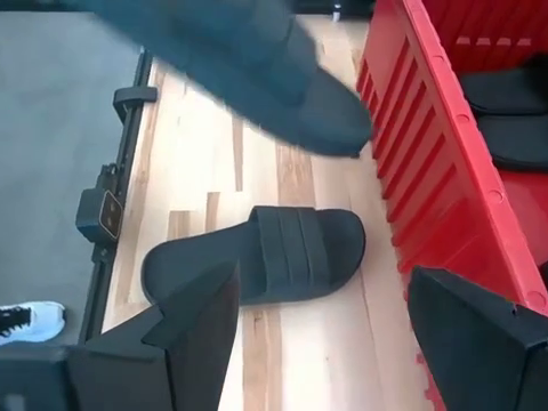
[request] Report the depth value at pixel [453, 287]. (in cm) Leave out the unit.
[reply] 8.2
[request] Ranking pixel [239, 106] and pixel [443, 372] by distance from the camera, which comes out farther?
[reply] pixel [239, 106]
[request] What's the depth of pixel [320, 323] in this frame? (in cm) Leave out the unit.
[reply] 38.1
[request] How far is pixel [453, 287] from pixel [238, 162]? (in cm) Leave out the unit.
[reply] 42.1
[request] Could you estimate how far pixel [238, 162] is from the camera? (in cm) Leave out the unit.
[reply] 48.7
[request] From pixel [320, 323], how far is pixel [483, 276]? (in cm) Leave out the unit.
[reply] 19.2
